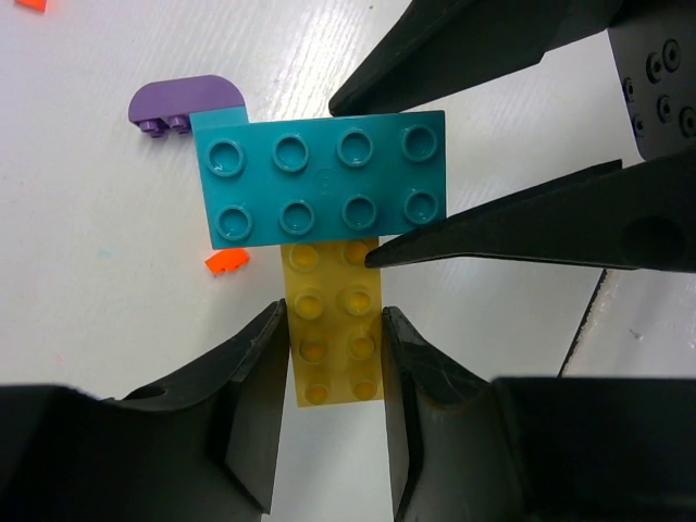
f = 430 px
If you stuck a marker halfway between the yellow brick at pixel (332, 293) and the purple-teal lego at pixel (163, 106), which side of the marker would the purple-teal lego at pixel (163, 106) be on, right or left?
left

If a grayscale depth render shows close things white and distant things black, which would be blacker, the small teal block at pixel (359, 176) or the purple-teal lego at pixel (163, 106)?
the purple-teal lego

Going left to right through the image, is the purple-teal lego at pixel (163, 106) the first of the yellow brick at pixel (332, 293) and the purple-teal lego at pixel (163, 106) you would count?
yes

In a y-up frame laid over the photo, is the y component of the offset vector from the yellow brick at pixel (332, 293) toward the small teal block at pixel (359, 176) negative or positive?
positive

A time-of-flight sensor at the camera times light round trips. Which gives the shorter round trip: the yellow brick at pixel (332, 293) or the purple-teal lego at pixel (163, 106)?
the yellow brick

